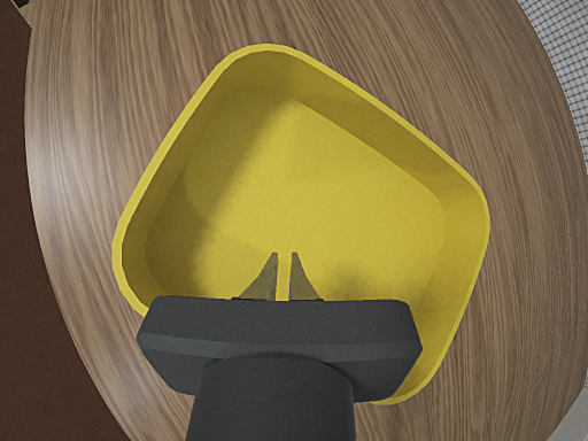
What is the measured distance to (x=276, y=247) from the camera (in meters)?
0.257

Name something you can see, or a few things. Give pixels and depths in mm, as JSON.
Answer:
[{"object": "bin", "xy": [307, 195], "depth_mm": 266}]

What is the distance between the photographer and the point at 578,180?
454 mm

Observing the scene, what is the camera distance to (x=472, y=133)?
13.23 inches

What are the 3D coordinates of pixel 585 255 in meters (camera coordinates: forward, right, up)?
(0.456, 0.763, -0.092)

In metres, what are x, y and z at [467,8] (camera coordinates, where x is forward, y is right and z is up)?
(0.373, 0.344, 0.419)

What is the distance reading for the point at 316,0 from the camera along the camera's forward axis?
0.286 metres

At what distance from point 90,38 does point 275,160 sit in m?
0.266

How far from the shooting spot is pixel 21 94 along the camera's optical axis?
420 millimetres

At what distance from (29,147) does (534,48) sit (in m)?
1.004

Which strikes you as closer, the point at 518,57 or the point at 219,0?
the point at 219,0

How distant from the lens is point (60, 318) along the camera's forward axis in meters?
0.444

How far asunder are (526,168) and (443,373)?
1.211 feet

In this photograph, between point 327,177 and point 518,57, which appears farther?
point 518,57

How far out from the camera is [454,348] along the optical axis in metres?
0.312

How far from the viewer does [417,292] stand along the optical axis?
29.4 cm

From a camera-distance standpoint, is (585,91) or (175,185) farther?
(585,91)

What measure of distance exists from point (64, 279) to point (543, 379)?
87.5 centimetres
